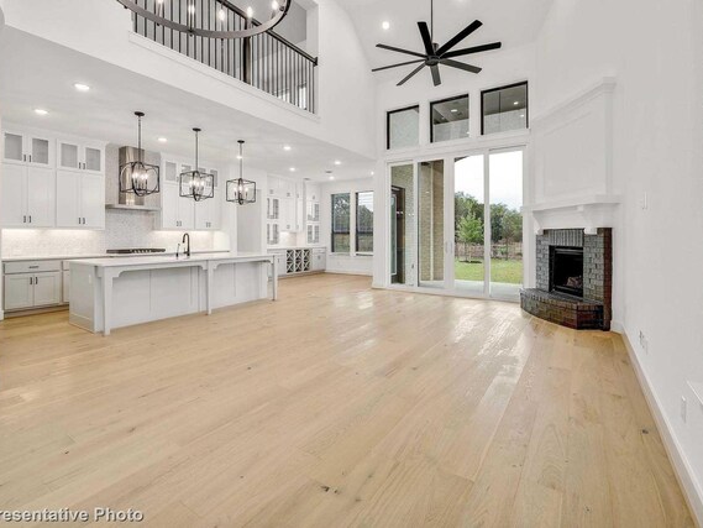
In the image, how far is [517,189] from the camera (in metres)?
6.35

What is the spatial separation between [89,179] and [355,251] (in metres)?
6.91

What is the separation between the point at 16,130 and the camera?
215 inches

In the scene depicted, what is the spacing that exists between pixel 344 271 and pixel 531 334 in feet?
24.8

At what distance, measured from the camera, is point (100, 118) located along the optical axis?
5183 millimetres

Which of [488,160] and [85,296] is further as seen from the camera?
[488,160]

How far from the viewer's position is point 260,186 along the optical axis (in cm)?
940

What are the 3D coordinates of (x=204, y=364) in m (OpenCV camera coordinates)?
(-1.32, 0.90, 3.20)

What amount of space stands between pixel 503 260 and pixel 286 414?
5395 mm

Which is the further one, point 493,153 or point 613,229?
point 493,153

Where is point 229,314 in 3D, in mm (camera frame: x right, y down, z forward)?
(-1831, 756, 5334)

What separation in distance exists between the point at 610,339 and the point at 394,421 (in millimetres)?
3203

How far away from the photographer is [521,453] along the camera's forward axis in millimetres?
1878

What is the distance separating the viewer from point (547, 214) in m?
5.27

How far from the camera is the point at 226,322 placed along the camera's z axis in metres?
4.84

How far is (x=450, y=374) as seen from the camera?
2.98 metres

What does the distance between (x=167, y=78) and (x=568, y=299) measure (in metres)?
5.63

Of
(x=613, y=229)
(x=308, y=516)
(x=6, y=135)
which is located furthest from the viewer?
(x=6, y=135)

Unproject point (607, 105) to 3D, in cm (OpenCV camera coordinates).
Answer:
(295, -182, 419)

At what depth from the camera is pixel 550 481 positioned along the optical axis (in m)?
1.66

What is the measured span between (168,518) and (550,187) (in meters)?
5.62

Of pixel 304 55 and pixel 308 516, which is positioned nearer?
pixel 308 516

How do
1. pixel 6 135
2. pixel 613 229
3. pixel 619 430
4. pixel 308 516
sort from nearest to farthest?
pixel 308 516, pixel 619 430, pixel 613 229, pixel 6 135
